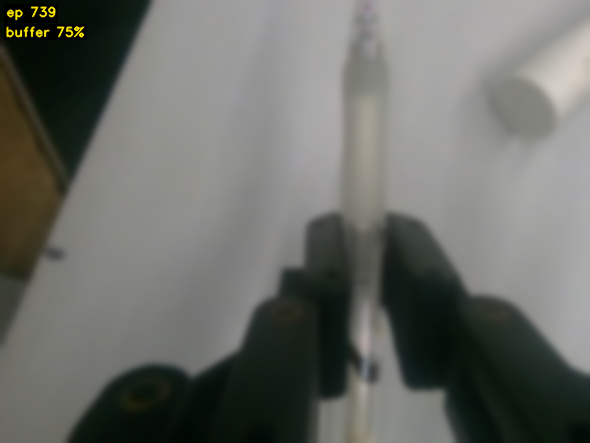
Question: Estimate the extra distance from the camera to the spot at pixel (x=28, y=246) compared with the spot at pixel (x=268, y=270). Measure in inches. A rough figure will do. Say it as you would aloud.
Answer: Two inches.

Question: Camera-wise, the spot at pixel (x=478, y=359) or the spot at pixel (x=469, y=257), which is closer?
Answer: The spot at pixel (x=478, y=359).

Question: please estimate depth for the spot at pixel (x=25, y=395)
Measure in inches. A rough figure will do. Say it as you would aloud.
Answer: Five inches.

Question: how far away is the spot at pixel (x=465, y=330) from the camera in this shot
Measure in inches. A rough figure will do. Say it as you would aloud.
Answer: Three inches.

